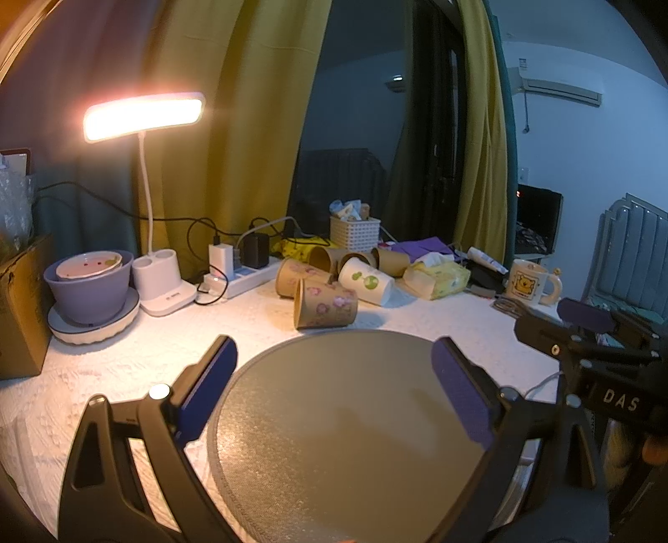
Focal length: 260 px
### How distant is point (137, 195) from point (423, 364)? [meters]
It's about 0.488 meters.

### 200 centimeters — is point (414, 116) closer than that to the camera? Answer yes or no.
yes

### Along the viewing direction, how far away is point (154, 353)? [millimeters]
Somewhere near 252 millimeters.

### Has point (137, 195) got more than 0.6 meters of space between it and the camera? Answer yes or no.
no

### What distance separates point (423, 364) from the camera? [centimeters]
Approximately 28.9 centimeters.

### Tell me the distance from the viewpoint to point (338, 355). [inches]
Depth: 11.9 inches.

